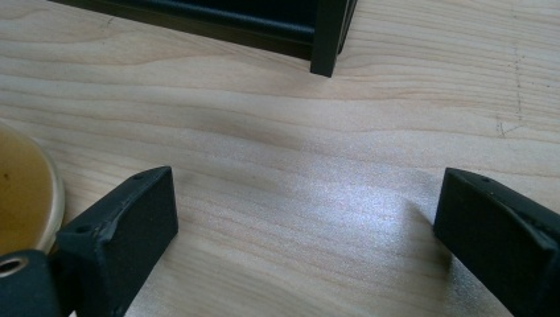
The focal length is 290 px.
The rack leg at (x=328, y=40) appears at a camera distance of 14.7 cm.
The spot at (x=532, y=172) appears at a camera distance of 14.2 cm.
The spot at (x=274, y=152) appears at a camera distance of 15.5 cm.
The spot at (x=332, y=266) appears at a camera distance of 13.2 cm.
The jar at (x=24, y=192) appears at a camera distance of 13.0 cm.
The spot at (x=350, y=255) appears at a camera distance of 13.3 cm.
